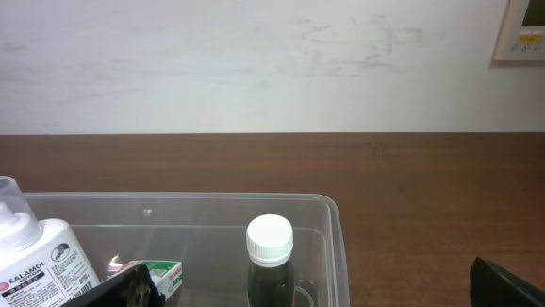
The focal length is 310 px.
Query: Is the closest approach of the TCP's axis to the small bottle at pixel <271, 287> within 3.8 centimetres?
Result: No
Query: Forward gap along the approach axis between gripper tips and the small bottle at pixel <271, 287> (centimetres)? A rough figure will do. Number only.
Result: 8
